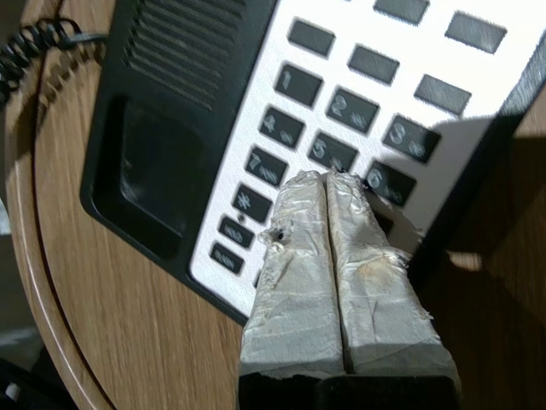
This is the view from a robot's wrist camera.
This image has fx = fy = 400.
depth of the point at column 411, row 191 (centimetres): 11.6
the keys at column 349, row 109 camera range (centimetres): 11.8
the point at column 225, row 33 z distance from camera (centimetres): 13.2
